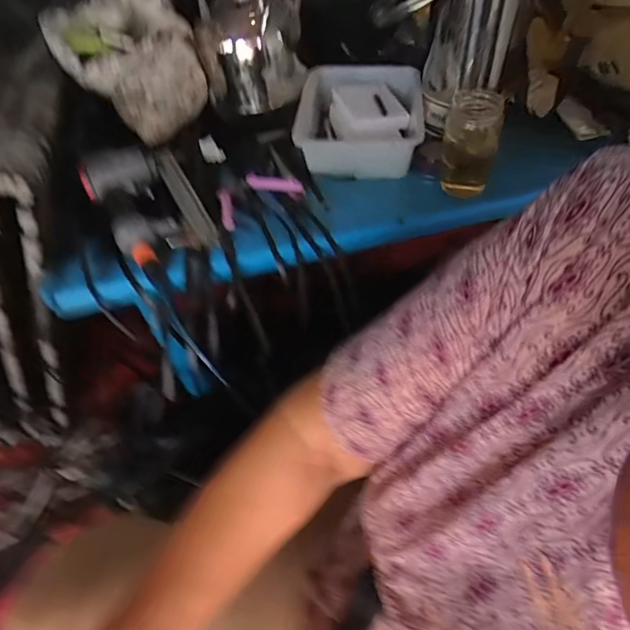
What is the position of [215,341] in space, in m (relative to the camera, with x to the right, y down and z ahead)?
(-0.146, 0.039, 0.673)

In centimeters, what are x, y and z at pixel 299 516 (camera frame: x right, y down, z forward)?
(-1.2, 15.5, 35.2)

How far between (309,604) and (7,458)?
913mm

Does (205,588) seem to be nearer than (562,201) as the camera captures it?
No

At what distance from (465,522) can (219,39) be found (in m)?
0.87

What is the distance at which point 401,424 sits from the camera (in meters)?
0.30

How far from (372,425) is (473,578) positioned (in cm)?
10.4

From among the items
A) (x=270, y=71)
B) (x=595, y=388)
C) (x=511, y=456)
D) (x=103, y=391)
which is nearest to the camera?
(x=595, y=388)

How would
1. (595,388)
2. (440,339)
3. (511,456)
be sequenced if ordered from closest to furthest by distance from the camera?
(595,388)
(511,456)
(440,339)

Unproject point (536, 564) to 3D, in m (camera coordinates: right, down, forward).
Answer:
(0.098, 0.110, 0.203)

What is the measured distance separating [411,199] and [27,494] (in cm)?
97.1

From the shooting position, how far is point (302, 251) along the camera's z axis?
67.8 centimetres

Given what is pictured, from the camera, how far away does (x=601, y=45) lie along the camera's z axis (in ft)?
2.21

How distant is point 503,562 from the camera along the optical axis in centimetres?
21.9

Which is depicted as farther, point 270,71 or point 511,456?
point 270,71

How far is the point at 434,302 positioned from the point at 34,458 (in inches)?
42.22

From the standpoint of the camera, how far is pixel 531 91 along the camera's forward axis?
2.747 feet

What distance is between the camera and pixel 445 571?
0.25 metres

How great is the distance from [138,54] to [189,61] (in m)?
0.09

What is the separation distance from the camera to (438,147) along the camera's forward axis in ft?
2.44

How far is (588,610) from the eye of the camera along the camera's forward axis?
180 millimetres

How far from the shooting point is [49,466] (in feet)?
3.19

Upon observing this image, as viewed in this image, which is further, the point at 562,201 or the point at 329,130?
the point at 329,130
